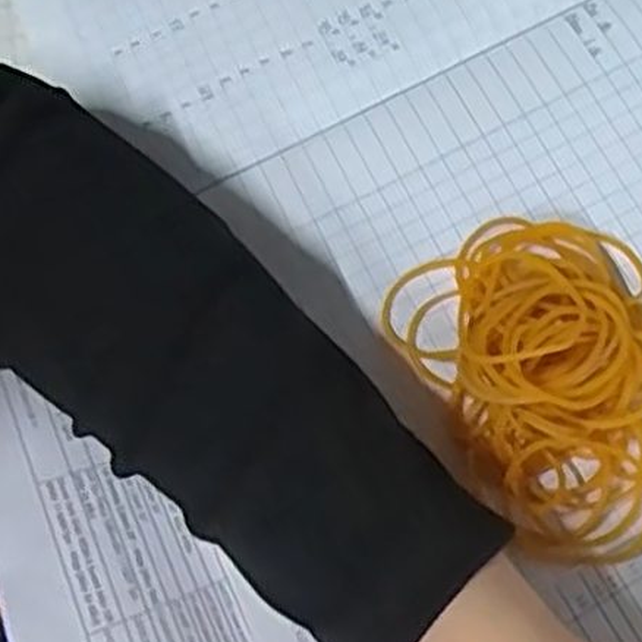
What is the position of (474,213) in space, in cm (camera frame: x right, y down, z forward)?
(5.1, -3.6, 31.6)

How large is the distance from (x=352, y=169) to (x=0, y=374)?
12.6 cm

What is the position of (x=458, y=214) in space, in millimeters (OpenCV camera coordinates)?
(46, -35, 317)

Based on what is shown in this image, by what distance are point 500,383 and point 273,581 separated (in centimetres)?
8.0

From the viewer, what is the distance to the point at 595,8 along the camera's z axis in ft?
1.072

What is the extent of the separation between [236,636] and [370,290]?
4.27 inches

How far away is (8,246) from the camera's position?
29.3cm

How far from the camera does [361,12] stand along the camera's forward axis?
33.9cm

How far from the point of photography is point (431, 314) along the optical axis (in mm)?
307

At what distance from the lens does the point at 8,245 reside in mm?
293

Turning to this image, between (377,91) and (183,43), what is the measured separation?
0.075 metres

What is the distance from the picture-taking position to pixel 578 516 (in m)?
0.278

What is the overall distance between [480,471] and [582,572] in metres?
0.041

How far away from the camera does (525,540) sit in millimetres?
281

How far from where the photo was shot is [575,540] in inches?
10.84

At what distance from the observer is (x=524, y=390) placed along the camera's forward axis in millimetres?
272

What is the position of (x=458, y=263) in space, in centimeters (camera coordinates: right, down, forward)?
(4.4, -1.9, 31.0)
